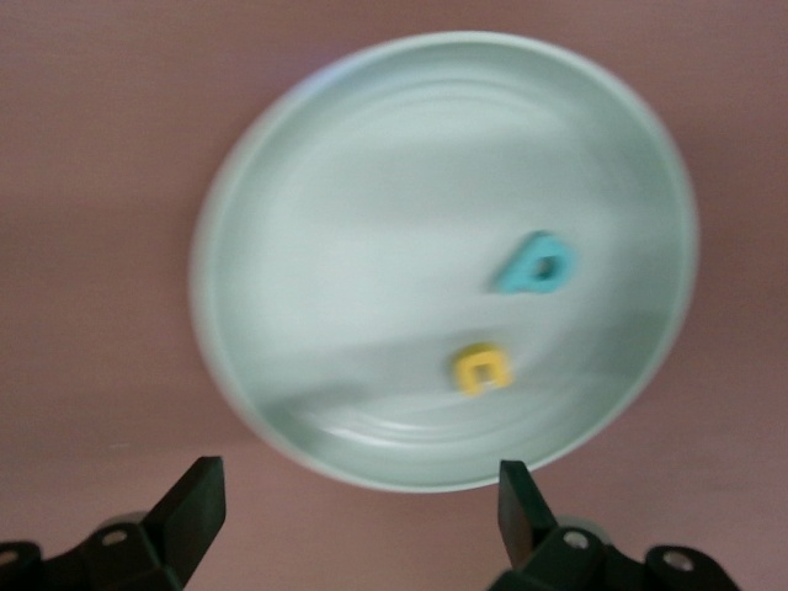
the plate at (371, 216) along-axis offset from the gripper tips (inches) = 1.7
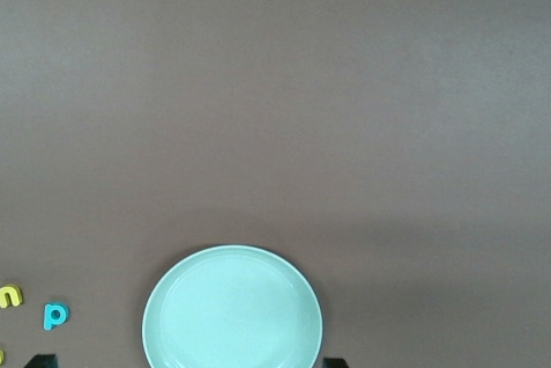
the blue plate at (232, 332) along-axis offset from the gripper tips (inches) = 13.3
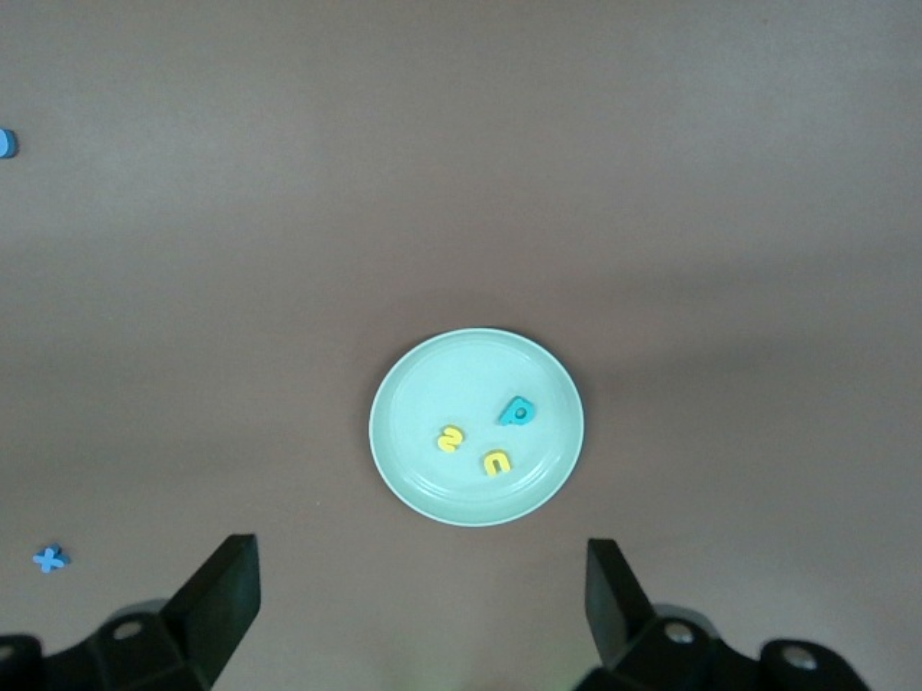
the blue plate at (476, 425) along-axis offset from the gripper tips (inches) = 14.5
